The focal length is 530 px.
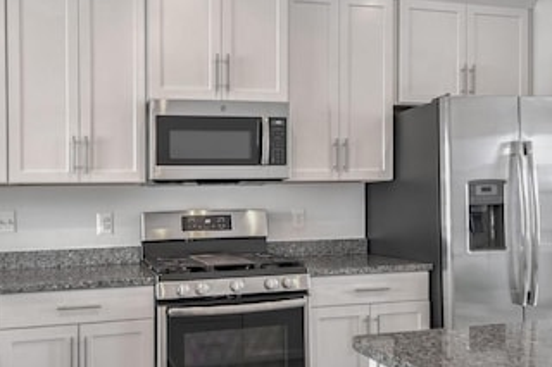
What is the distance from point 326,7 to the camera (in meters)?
3.04

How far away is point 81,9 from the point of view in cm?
249

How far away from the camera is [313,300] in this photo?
8.76 ft

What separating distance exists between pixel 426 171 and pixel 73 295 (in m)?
1.84

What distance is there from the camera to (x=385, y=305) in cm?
279

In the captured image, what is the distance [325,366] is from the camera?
8.81 ft

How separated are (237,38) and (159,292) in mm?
1309

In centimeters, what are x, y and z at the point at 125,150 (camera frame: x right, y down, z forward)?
(-76, -16, 257)

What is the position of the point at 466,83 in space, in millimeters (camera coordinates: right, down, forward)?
(1070, -567, 3328)

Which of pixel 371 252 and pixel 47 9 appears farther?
pixel 371 252

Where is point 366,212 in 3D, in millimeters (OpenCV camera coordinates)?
(539, 191, 3427)

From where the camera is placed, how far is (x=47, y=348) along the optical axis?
6.99 ft

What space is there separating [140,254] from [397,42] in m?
1.87

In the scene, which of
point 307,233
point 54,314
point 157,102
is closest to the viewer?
point 54,314

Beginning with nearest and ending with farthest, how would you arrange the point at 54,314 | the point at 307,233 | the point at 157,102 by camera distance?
the point at 54,314, the point at 157,102, the point at 307,233

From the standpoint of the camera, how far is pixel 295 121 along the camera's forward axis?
297 cm

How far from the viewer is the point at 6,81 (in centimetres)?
235

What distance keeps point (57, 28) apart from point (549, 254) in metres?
2.63

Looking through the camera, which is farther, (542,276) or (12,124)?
(542,276)

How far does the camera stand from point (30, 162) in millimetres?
2390

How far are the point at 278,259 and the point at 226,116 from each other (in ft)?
2.53

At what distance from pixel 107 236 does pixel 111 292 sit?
59 cm

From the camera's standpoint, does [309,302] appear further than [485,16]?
No
